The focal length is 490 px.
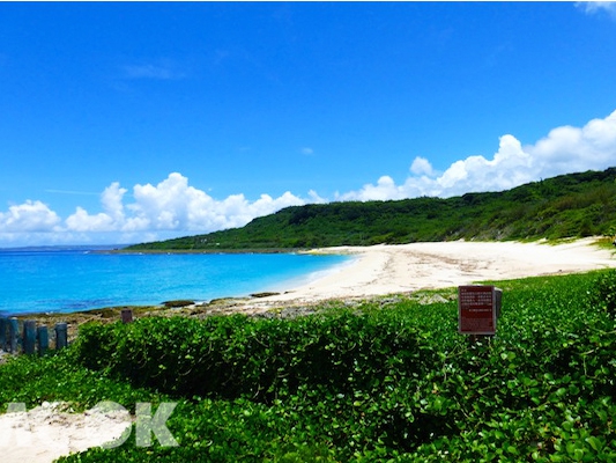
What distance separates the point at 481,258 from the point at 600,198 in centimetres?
3831

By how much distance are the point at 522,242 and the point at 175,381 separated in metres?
70.2

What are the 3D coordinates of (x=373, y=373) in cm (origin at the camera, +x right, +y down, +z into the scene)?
(102, 220, 754)

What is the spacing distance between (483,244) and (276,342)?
74.5m

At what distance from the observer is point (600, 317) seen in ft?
26.5

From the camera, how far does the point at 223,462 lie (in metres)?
5.56

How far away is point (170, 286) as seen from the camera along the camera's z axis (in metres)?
53.3

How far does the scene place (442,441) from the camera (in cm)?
523

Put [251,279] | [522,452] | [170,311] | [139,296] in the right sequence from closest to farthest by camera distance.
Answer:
[522,452] < [170,311] < [139,296] < [251,279]

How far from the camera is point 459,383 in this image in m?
6.17

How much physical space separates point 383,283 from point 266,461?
29.0m

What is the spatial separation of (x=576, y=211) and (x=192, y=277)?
57090mm

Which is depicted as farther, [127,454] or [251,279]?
[251,279]

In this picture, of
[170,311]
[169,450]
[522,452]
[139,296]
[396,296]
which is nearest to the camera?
[522,452]

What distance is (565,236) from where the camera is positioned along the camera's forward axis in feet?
197

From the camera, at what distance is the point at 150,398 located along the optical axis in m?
9.00

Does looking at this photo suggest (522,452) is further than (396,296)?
No

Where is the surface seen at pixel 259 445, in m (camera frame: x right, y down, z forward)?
(-0.60, 2.62, 5.95)

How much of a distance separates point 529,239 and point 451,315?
214 ft

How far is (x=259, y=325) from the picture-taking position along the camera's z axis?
868 cm

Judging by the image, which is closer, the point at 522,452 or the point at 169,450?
the point at 522,452

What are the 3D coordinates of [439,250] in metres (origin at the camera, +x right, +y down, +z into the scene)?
(20.23, 2.96, 74.52)

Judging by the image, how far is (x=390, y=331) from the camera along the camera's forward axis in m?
7.78
